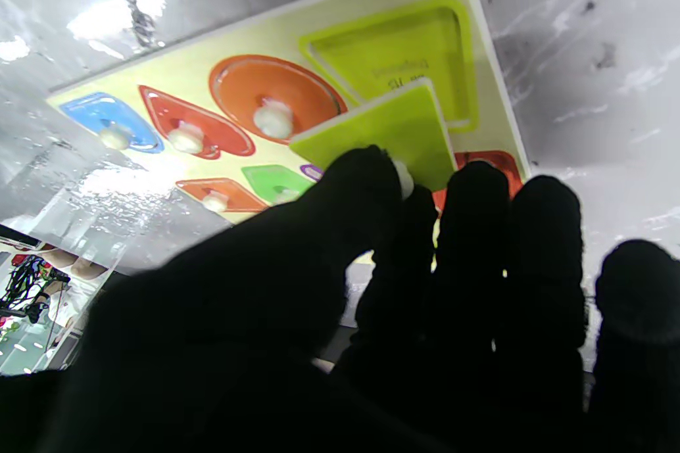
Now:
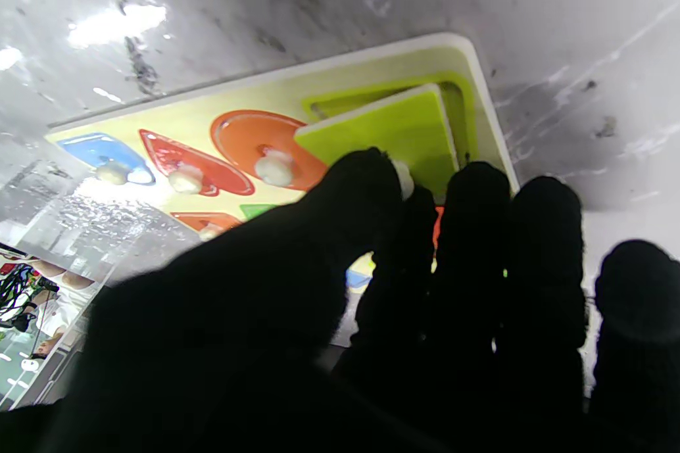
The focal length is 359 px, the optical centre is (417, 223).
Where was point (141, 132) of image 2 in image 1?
[141, 89]
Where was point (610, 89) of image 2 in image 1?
[609, 11]
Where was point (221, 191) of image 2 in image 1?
[223, 153]
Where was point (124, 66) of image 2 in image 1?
[121, 16]
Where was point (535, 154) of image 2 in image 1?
[534, 92]
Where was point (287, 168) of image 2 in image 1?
[286, 119]
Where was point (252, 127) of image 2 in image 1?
[250, 74]
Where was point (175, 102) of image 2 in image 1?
[172, 52]
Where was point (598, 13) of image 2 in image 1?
out of view
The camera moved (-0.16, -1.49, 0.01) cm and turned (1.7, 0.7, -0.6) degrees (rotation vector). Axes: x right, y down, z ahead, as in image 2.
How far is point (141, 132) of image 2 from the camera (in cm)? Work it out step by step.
Same point in image 1: (141, 89)
Lens distortion: small
With the camera's turn undone = (141, 89) rotated by (-1.7, -0.7, 0.6) degrees = (138, 97)
Disparity in y = 97 - 132 = -35 px
Pixels from centre = 97 - 223 = -126 px
Depth = (focal length * move down - pixels from centre * move ahead) / disparity = (359 * (-1.49) - (-126) * 0.01) / (-35) = (-534.91 - (-1.26)) / (-35) = -533.65 / (-35) = 15.2 cm
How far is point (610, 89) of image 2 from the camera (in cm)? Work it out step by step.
Same point in image 1: (609, 11)
Lens distortion: small
With the camera's turn undone = (609, 11) rotated by (-1.7, -0.7, 0.6) degrees = (602, 28)
Disparity in y = 28 - 89 = -61 px
Pixels from centre = 28 - 223 = -195 px
Depth = (focal length * move down - pixels from centre * move ahead) / disparity = (359 * (-1.49) - (-195) * 0.01) / (-61) = (-534.91 - (-1.95)) / (-61) = -532.96 / (-61) = 8.7 cm
